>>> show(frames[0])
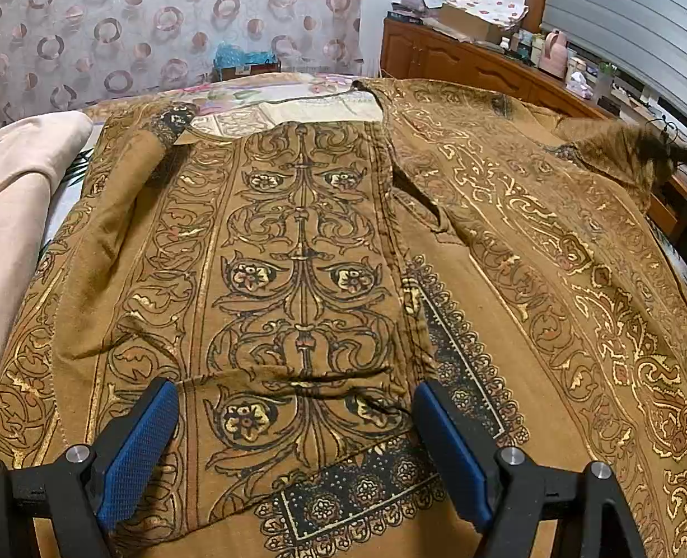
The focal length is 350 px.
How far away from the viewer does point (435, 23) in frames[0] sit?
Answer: 1387 mm
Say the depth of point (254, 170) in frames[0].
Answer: 193 mm
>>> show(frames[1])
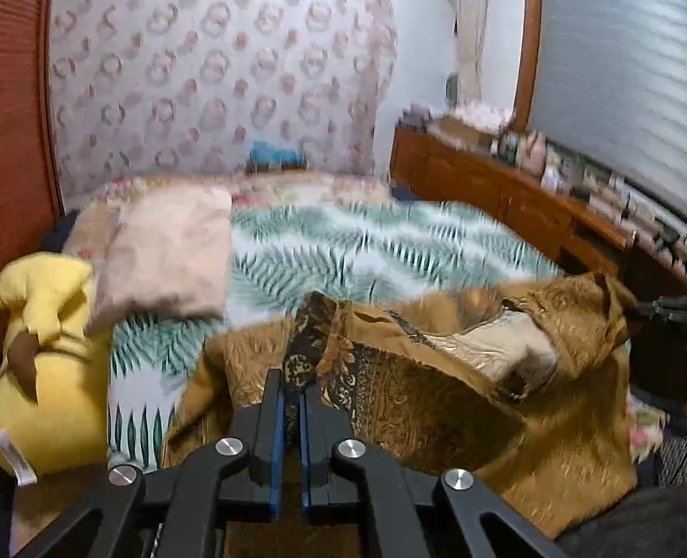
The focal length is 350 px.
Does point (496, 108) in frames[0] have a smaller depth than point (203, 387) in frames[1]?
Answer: no
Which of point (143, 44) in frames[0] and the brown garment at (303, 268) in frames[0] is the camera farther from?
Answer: point (143, 44) in frames[0]
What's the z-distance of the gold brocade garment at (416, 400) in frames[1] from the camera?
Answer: 127 mm
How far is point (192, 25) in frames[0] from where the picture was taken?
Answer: 1270 mm
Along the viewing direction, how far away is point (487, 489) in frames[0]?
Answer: 63 mm
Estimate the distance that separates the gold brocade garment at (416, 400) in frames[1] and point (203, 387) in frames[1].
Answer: 145 mm
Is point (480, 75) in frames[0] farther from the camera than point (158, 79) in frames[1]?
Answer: no
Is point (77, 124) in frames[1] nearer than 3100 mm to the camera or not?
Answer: yes
